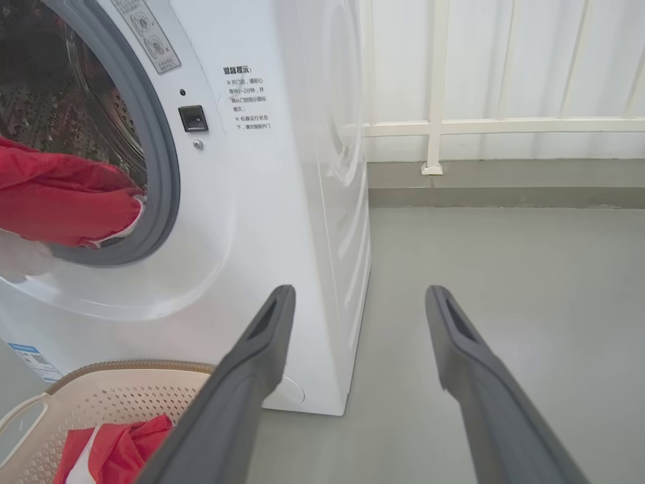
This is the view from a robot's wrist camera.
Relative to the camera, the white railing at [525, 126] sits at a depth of 1052mm.
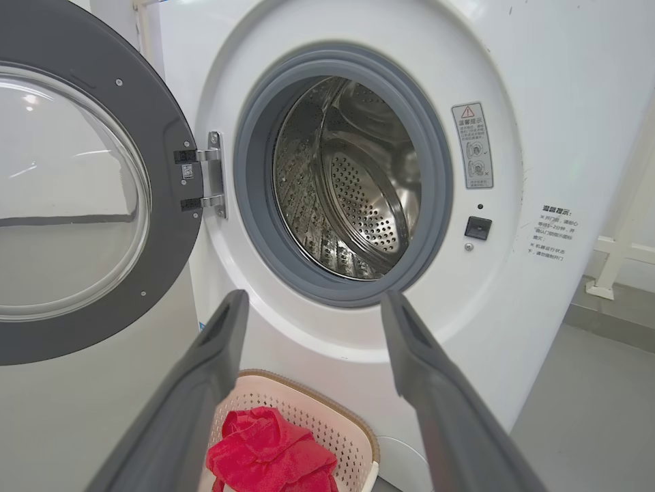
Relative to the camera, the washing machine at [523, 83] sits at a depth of 294mm.
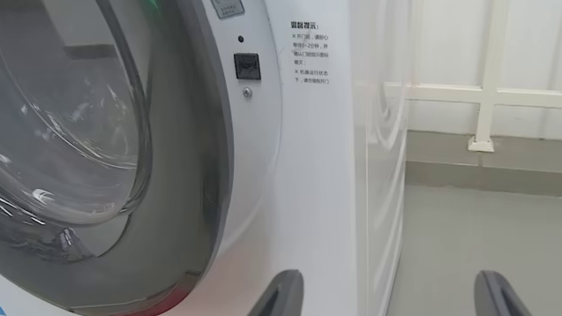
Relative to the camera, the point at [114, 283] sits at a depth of 467mm.
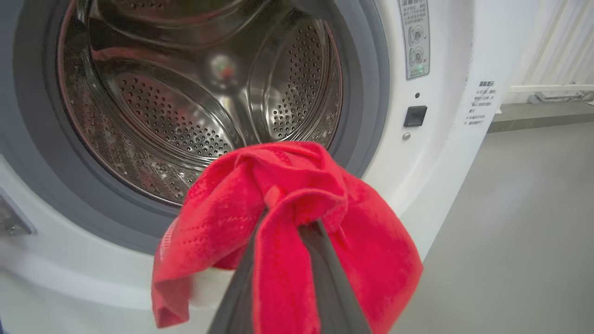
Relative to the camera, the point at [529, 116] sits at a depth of 1280mm.
